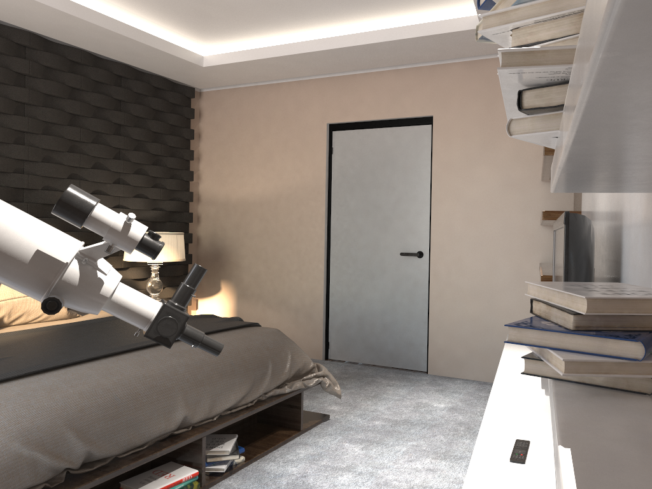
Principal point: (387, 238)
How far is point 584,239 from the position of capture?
1.38 m

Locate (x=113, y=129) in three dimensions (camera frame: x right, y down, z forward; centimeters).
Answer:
(-224, -90, 459)

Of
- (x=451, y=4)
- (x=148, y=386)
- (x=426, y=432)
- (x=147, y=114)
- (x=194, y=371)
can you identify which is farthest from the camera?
(x=147, y=114)

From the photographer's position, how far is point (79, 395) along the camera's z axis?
2005mm

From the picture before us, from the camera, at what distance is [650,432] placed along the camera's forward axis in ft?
1.85

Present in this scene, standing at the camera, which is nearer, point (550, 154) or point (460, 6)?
point (550, 154)

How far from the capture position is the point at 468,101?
439 cm

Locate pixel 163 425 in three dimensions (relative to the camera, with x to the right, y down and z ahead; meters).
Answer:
(-0.90, 0.75, 2.25)

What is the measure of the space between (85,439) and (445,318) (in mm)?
2954

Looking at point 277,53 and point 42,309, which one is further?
point 277,53

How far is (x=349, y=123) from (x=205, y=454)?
10.4 ft

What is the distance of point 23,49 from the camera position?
392cm

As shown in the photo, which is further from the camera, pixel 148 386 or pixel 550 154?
pixel 550 154

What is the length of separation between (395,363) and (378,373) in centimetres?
24

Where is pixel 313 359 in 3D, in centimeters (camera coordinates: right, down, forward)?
(-66, 107, 498)

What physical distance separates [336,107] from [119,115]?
5.87 ft

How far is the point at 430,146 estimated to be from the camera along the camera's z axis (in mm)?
4580

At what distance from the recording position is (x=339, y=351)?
495 centimetres

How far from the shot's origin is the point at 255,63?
15.0 ft

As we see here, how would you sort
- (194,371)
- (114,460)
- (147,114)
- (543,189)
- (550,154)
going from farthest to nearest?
(147,114) → (543,189) → (550,154) → (194,371) → (114,460)

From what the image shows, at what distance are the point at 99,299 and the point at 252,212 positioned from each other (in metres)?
4.60

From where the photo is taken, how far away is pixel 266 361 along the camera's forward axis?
2.92 metres

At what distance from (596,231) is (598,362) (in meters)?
1.47
